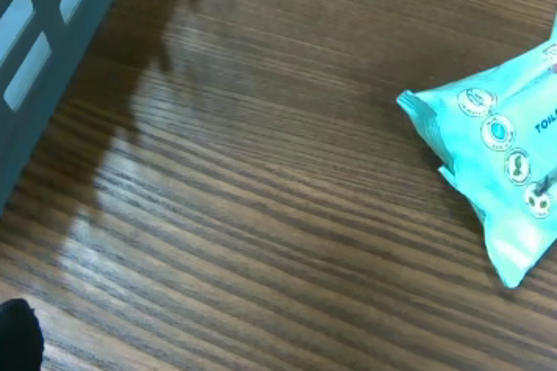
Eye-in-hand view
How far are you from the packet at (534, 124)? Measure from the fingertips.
143 millimeters.
